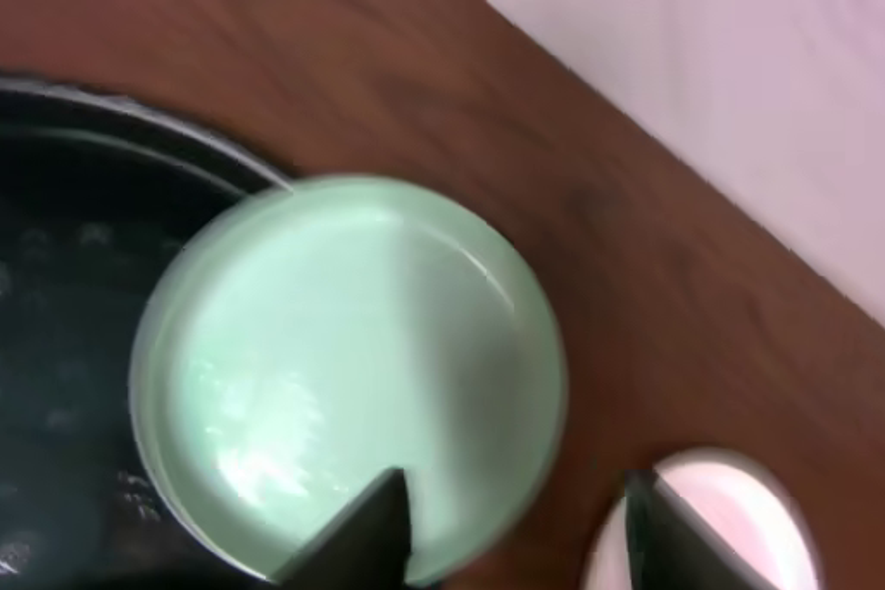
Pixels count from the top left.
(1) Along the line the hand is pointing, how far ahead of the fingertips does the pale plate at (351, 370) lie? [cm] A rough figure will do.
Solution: about 17cm
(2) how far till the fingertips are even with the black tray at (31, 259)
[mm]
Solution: about 154mm
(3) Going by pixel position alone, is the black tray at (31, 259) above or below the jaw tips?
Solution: above
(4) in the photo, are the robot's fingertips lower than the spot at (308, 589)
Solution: no
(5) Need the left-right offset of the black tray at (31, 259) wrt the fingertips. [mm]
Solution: 208mm left
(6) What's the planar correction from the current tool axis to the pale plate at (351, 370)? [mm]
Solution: 80mm left, then 73mm down
